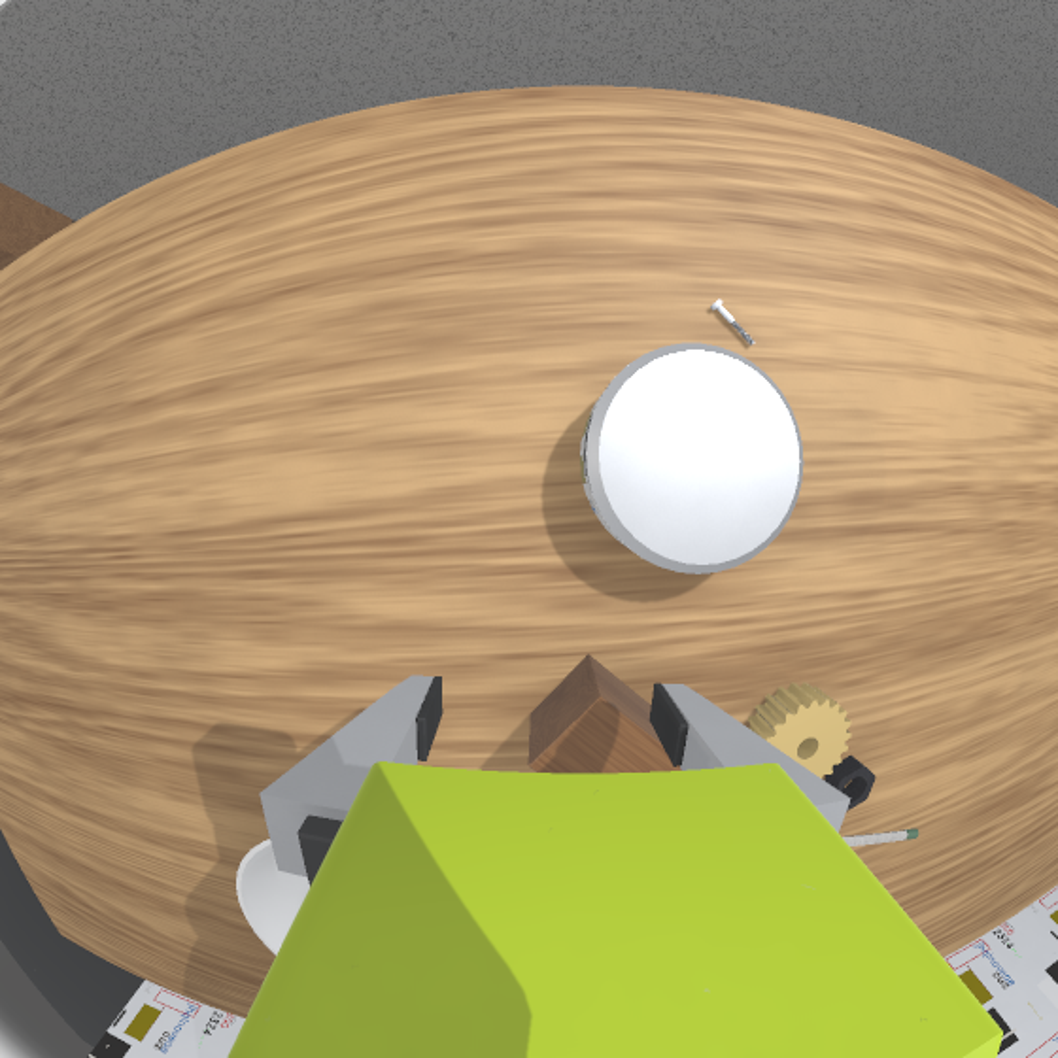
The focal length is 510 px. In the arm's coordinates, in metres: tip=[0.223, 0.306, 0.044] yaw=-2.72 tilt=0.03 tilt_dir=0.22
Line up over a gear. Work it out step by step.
Gear: at (803, 720)
Where the gripper would land: (545, 629)
Offset right in the picture ≈ 0.117 m
Offset up in the picture ≈ -0.035 m
Picture right, in the arm's axes = (cos(yaw), sin(yaw)) = (cos(-2.72), sin(-2.72)) = (-0.912, -0.409)
Picture up, in the arm's axes = (-sin(yaw), cos(yaw)) = (0.409, -0.912)
Move = offset right × picture right + offset up × picture up = 0.117 × (-0.912, -0.409) + (-0.035) × (0.409, -0.912) = (-0.121, -0.016) m
Target = tip + move = (0.223, 0.306) + (-0.121, -0.016) = (0.102, 0.290) m
Length of the move = √((-0.121)² + (-0.016)²) = 0.122 m
Lined up to begin with (within 0.02 m)? 0.122 ≥ 0.02, so no
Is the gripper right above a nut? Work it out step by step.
Nut: at (856, 786)
Where the gripper would land: (545, 629)
Offset right in the picture ≈ 0.176 m
Offset up in the picture ≈ -0.089 m
Picture right, in the arm's axes = (cos(yaw), sin(yaw)) = (cos(-2.72), sin(-2.72)) = (-0.912, -0.409)
Picture up, in the arm's axes = (-sin(yaw), cos(yaw)) = (0.409, -0.912)
Move = offset right × picture right + offset up × picture up = 0.176 × (-0.912, -0.409) + (-0.089) × (0.409, -0.912) = (-0.197, 0.009) m
Target = tip + move = (0.223, 0.306) + (-0.197, 0.009) = (0.026, 0.315) m
Length of the move = √((-0.197)² + 0.009²) = 0.197 m
Lined up (within 0.02 m)? 0.197 ≥ 0.02, so no
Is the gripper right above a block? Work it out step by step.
Block: at (594, 728)
Where the gripper would land: (545, 629)
Offset right in the picture ≈ 0.018 m
Offset up in the picture ≈ -0.023 m
Picture right, in the arm's axes = (cos(yaw), sin(yaw)) = (cos(-2.72), sin(-2.72)) = (-0.912, -0.409)
Picture up, in the arm's axes = (-sin(yaw), cos(yaw)) = (0.409, -0.912)
Move = offset right × picture right + offset up × picture up = 0.018 × (-0.912, -0.409) + (-0.023) × (0.409, -0.912) = (-0.026, 0.014) m
Target = tip + move = (0.223, 0.306) + (-0.026, 0.014) = (0.197, 0.320) m
Length of the move = √((-0.026)² + 0.014²) = 0.030 m
Lined up (within 0.02 m)? 0.030 ≥ 0.02, so no
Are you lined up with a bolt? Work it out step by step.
Bolt: at (730, 318)
Where the gripper would land: (545, 629)
Offset right in the picture ≈ 0.074 m
Offset up in the picture ≈ 0.138 m
Picture right, in the arm's axes = (cos(yaw), sin(yaw)) = (cos(-2.72), sin(-2.72)) = (-0.912, -0.409)
Picture up, in the arm's axes = (-sin(yaw), cos(yaw)) = (0.409, -0.912)
Move = offset right × picture right + offset up × picture up = 0.074 × (-0.912, -0.409) + 0.138 × (0.409, -0.912) = (-0.011, -0.156) m
Target = tip + move = (0.223, 0.306) + (-0.011, -0.156) = (0.212, 0.150) m
Length of the move = √((-0.011)² + (-0.156)²) = 0.156 m
Lined up (within 0.02 m)? 0.156 ≥ 0.02, so no
